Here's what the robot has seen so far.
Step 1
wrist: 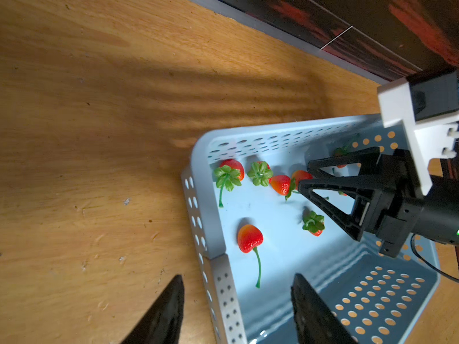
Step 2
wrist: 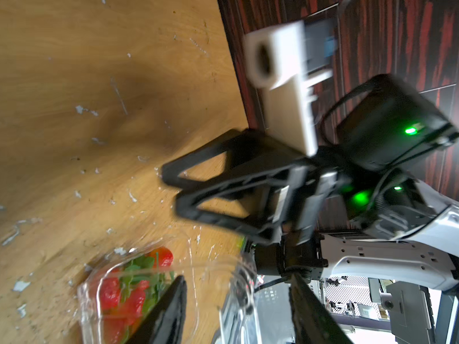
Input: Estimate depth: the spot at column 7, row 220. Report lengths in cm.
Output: 11.3 cm
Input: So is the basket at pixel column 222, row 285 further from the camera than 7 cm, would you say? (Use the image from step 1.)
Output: Yes
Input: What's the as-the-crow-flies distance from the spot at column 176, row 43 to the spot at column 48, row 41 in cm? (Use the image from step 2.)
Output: 18.2 cm
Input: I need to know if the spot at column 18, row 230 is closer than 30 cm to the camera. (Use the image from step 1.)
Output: Yes
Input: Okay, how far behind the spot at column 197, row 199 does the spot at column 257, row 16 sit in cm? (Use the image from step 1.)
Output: 17.0 cm
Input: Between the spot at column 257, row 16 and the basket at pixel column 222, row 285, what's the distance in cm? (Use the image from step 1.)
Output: 32.1 cm
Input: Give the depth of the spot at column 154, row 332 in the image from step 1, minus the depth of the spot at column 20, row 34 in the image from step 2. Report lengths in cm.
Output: -6.4 cm
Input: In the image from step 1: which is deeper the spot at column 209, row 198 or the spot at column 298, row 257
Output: The spot at column 298, row 257
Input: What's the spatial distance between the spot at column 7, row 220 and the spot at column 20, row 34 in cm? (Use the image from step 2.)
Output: 11.1 cm
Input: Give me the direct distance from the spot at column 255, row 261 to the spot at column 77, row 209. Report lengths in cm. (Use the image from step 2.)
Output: 34.2 cm
